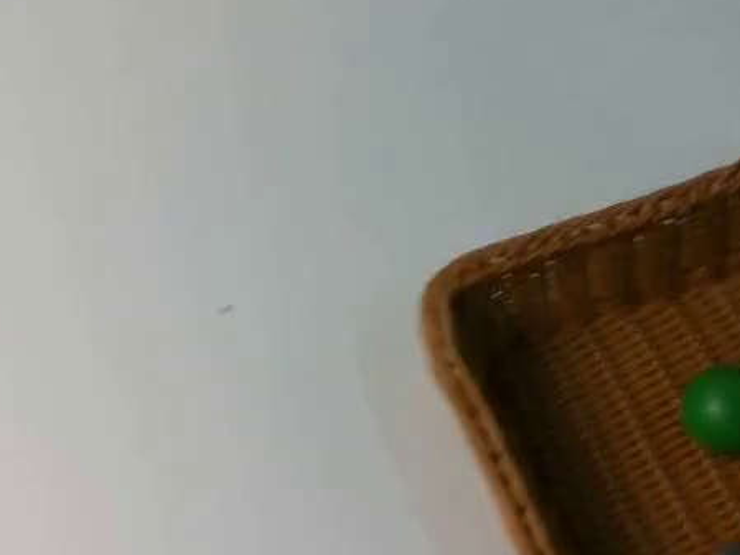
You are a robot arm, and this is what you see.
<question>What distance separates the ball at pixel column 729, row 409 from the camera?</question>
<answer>Approximately 18.3 inches.</answer>
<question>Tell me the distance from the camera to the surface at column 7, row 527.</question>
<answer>Approximately 19.2 inches.</answer>
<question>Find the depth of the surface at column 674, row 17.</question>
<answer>Approximately 24.4 inches.</answer>
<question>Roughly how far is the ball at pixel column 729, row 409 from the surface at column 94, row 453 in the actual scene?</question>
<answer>Approximately 12.1 inches.</answer>
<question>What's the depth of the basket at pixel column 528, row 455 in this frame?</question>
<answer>Approximately 19.1 inches.</answer>
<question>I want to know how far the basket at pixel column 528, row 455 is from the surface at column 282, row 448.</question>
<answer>Approximately 4.8 inches.</answer>
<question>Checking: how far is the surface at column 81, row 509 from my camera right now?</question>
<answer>Approximately 19.3 inches.</answer>
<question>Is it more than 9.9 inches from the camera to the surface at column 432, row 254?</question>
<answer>Yes.</answer>
